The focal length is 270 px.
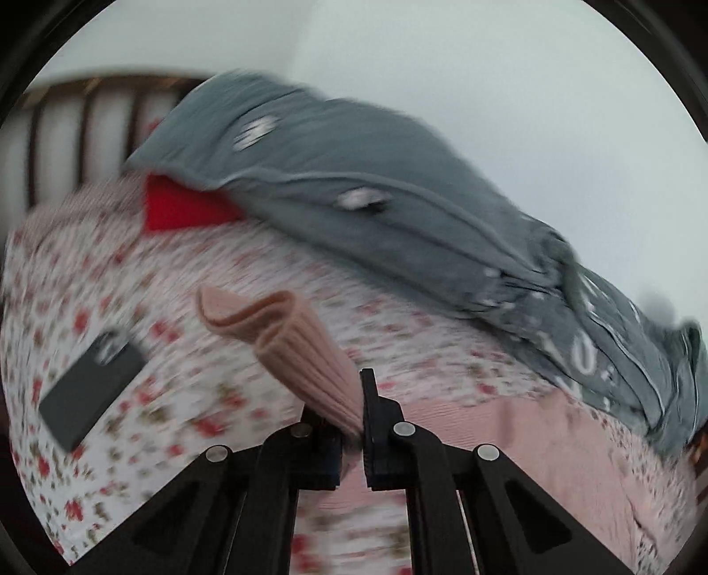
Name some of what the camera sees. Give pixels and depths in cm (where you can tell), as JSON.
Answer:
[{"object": "dark phone", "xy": [93, 385]}, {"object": "red pillow", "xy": [186, 208], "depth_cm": 45.6}]

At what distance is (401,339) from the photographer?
0.394 meters

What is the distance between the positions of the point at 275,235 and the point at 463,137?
0.561 meters

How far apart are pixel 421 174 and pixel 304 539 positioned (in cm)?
47.9

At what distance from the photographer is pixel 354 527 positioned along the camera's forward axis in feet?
0.527

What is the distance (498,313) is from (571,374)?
22.3 cm

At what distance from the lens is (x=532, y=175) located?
556 mm

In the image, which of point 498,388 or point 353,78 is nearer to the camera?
point 498,388

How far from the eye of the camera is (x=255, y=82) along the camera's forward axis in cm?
45.1

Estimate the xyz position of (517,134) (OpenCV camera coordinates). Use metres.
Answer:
(0.458, -0.470, 0.523)

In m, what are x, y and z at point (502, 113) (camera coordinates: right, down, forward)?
(0.415, -0.527, 0.514)

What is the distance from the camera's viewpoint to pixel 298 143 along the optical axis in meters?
0.397

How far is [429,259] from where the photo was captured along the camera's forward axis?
1.373ft

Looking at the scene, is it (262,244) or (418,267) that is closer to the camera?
(418,267)

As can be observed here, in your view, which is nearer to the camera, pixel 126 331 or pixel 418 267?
pixel 126 331

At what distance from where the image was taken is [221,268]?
409 millimetres

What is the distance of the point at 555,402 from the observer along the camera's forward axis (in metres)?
0.358

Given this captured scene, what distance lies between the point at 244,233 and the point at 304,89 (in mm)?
397
